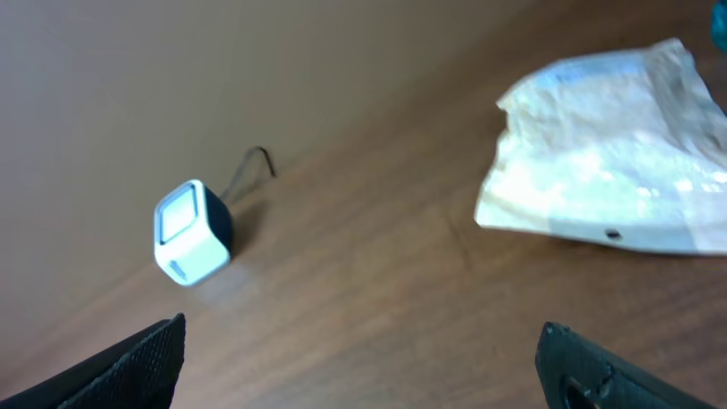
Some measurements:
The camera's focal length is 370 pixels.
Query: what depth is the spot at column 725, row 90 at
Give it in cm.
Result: 26.1 cm
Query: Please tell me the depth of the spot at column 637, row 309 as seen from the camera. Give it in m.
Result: 0.195 m
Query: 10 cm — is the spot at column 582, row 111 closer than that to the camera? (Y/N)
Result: N
